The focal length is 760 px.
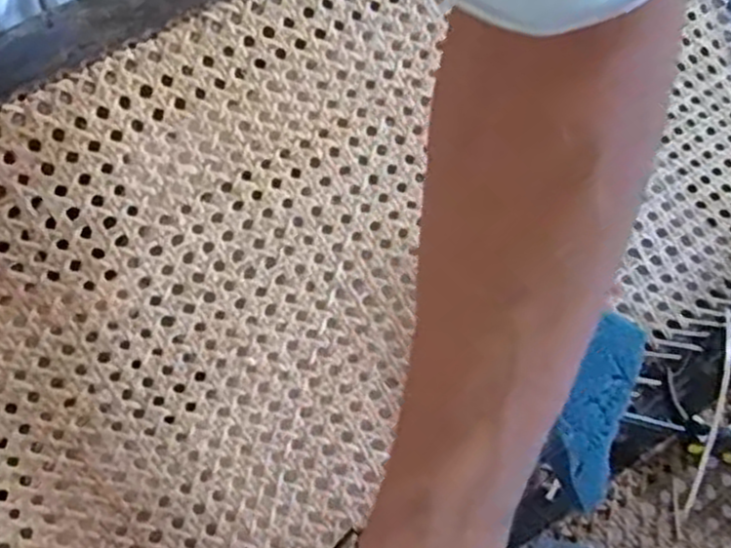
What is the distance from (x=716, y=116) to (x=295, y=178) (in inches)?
11.82

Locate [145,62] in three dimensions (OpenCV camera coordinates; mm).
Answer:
(-116, -111, 392)

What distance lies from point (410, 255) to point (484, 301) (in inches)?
7.10

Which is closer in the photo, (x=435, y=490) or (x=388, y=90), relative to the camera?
(x=435, y=490)

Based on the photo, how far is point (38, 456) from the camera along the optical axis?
14.72 inches

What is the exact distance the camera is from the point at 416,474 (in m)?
0.28

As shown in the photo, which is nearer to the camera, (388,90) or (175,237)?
(175,237)

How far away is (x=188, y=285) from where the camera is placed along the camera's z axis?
39.7 cm

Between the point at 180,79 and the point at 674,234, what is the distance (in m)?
0.32

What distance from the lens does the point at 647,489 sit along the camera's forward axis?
44.9 centimetres

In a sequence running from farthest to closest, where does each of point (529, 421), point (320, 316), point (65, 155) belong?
point (320, 316), point (65, 155), point (529, 421)

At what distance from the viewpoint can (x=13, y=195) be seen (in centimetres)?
37.0

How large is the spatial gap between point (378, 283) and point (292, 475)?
0.12 metres

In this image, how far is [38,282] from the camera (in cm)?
37.4

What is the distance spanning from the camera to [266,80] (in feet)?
1.35

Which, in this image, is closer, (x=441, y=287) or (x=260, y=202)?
(x=441, y=287)

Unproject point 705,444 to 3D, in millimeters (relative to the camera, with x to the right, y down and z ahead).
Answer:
(192, 97, 443)

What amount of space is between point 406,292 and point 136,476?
7.06 inches

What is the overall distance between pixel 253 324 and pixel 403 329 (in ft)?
0.29

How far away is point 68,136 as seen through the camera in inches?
14.87

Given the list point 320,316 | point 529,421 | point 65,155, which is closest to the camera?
point 529,421

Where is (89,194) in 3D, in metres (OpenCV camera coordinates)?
(-0.142, -0.041, 0.381)

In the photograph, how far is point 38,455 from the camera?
37.4 centimetres
